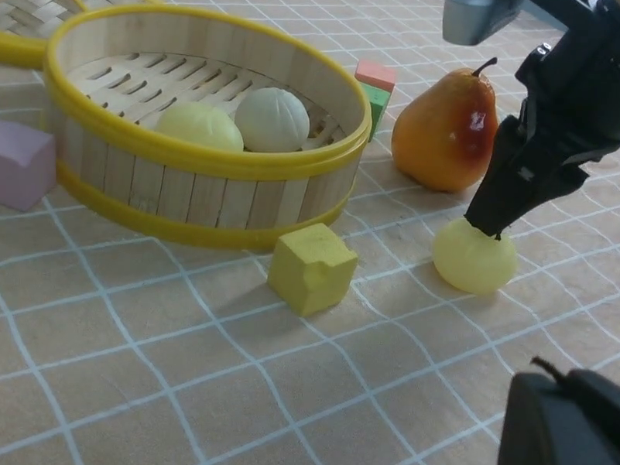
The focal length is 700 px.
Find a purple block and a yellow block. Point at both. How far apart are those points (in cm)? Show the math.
Purple block: pixel (11, 150), depth ≈ 39.5 cm
Yellow block: pixel (314, 262), depth ≈ 38.7 cm
Offset across the image ≈ 18.1 cm
Depth offset = 39.5 − 38.7 = 0.8 cm
Total distance = √(offset across the image² + depth offset²) = √(18.1² + 0.8²) = 18.1 cm
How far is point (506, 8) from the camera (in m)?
0.359
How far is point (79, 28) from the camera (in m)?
0.493
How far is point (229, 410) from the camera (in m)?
0.331
